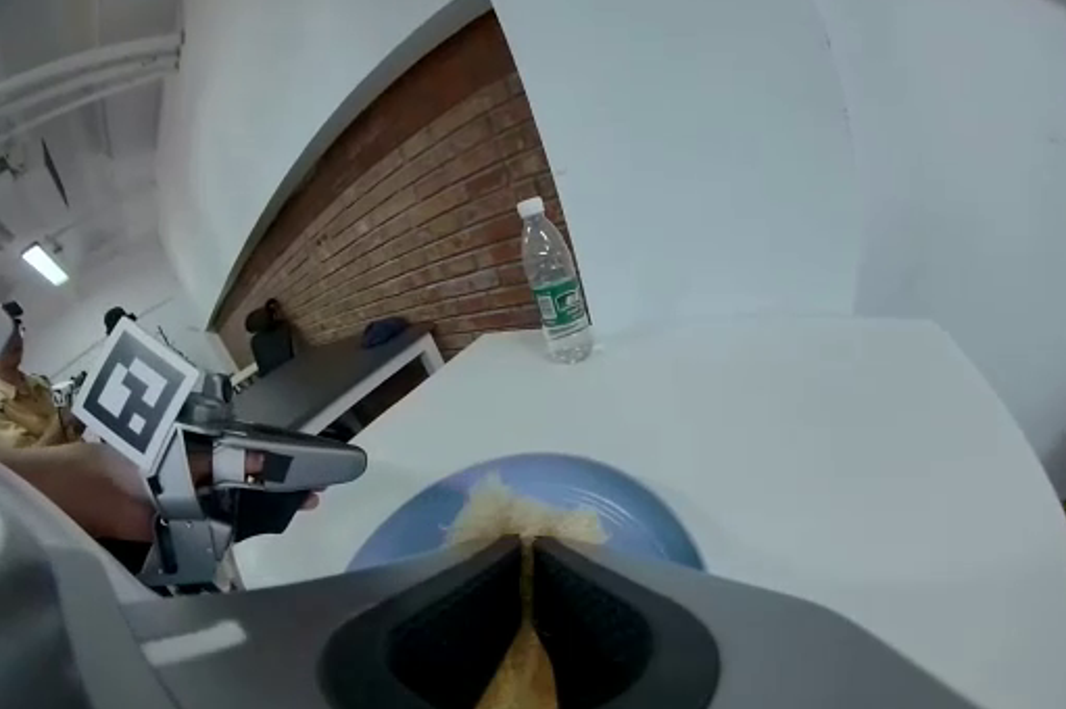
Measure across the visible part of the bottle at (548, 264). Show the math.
True size ≈ 22.5 cm
Opposite edges: (529, 198), (576, 360)
Apparent size = √((576 − 529)² + (360 − 198)²) = 169 px
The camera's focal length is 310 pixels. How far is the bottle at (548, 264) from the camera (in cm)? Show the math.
Depth = focal length × true size ÷ apparent size = 310 × 22.5 ÷ 169 = 41.3 cm
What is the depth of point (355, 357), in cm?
100.3
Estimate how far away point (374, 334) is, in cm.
100.8
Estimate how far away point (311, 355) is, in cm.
134.7
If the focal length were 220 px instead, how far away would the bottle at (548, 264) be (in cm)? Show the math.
Depth = focal length × true size ÷ apparent size = 220 × 22.5 ÷ 169 = 29.3 cm
